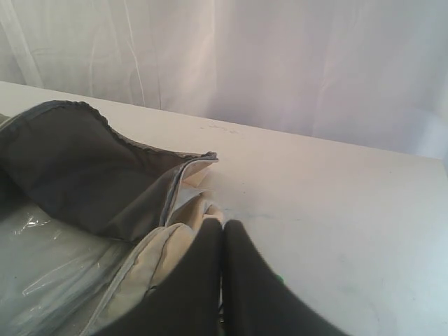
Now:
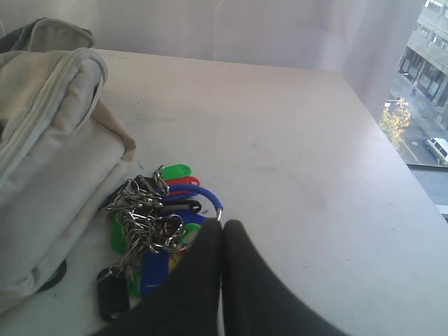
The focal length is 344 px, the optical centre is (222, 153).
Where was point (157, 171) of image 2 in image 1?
hidden
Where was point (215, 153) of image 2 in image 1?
[305, 263]
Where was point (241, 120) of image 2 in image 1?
[331, 224]
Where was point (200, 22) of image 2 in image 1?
[305, 99]
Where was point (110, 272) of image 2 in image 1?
out of view
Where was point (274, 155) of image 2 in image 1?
[358, 273]
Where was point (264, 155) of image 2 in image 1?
[349, 272]
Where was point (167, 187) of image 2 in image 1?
hidden
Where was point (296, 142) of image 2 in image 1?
[381, 259]
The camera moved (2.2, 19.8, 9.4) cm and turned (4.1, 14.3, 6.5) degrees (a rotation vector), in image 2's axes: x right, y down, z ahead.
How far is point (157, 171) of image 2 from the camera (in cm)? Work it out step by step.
Match in image 1: hidden, so can't triangulate
Estimated depth ≈ 38.1 cm
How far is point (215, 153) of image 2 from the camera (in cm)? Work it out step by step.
Match in image 1: (305, 263)
Lens distortion: small
With the camera's turn undone = (305, 263) rotated by (-4.1, -14.3, -6.5) degrees = (232, 281)
Shift in y = 281 - 153 = 128 px
Pixels from centre = 281 - 153 = 128 px
Depth = (focal length * move down - pixels from centre * move ahead) / shift = (344 * 19.8 - 128 * 9.4) / 128 = (6811.2 - 1203.2) / 128 = 5608 / 128 = 43.8 cm
